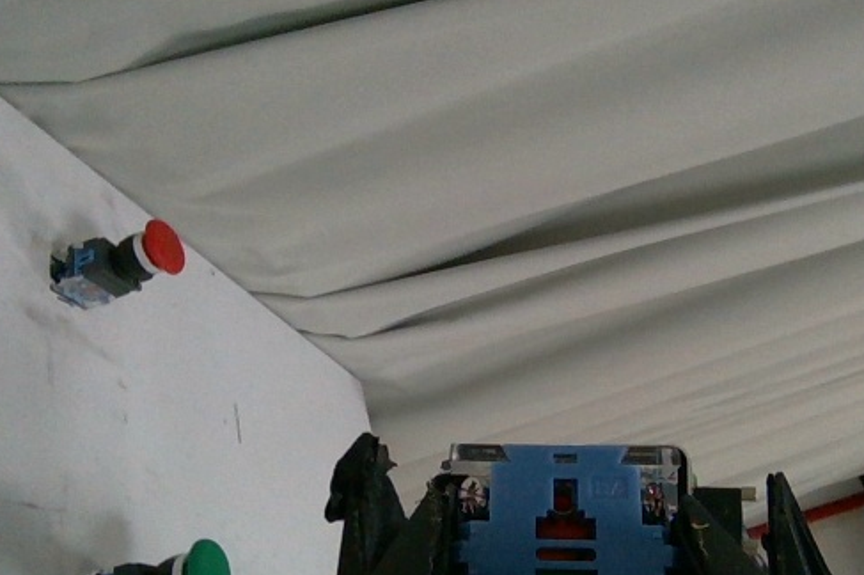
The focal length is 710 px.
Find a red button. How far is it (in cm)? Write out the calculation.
Pixel: (164, 251)
Edge pixels: (151, 223), (176, 274)
Apparent span = √((176 − 151)² + (274 − 223)²) = 57 px
Real span ≈ 3.5 cm
Distance = focal length × real span / apparent span = 710 × 3.5 / 57 = 43.6 cm
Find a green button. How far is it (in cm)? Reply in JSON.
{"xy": [208, 567], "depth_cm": 39.3}
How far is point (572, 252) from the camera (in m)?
0.740
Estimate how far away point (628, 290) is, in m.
0.828
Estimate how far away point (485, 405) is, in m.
1.070
